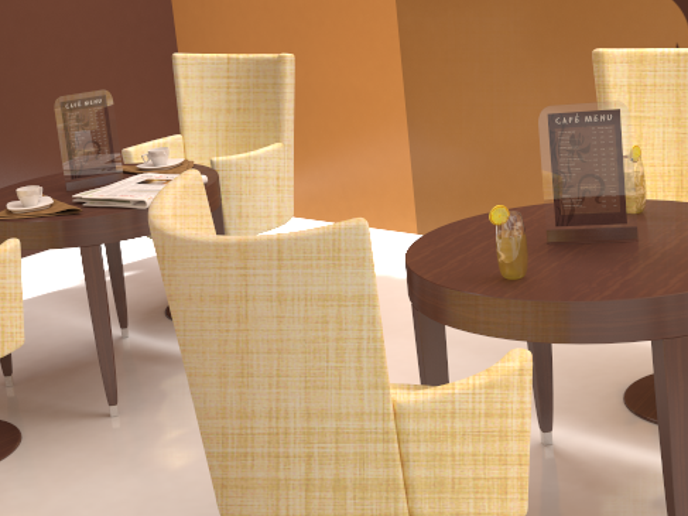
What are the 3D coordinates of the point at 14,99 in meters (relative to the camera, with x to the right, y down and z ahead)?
(-1.53, -0.73, 5.69)

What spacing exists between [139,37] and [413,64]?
1605 millimetres

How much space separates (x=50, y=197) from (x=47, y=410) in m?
0.72

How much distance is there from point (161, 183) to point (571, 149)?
1581mm

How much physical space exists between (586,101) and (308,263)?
289cm

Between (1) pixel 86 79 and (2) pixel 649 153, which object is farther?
(1) pixel 86 79

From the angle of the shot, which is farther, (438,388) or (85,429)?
(85,429)

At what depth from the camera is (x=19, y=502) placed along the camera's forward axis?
11.6ft

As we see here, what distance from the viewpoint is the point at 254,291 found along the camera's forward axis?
7.17 ft

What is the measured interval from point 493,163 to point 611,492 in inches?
82.0

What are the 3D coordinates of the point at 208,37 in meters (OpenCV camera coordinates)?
(-0.68, -1.10, 6.18)

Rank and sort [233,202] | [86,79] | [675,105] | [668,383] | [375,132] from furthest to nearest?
1. [86,79]
2. [375,132]
3. [233,202]
4. [675,105]
5. [668,383]

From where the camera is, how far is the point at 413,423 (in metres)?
2.25

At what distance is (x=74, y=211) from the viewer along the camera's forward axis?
3.97 meters

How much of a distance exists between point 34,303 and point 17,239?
5.89 ft

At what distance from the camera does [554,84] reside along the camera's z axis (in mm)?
4859

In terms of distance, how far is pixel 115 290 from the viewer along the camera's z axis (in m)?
4.80

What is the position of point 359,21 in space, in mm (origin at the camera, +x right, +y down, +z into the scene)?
(69, -1031, 5458)

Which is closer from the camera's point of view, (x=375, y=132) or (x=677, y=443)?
(x=677, y=443)

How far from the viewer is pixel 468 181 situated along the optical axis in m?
5.28

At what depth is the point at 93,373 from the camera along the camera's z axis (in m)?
4.50

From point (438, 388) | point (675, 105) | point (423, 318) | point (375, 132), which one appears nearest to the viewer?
point (438, 388)

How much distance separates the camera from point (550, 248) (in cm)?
307
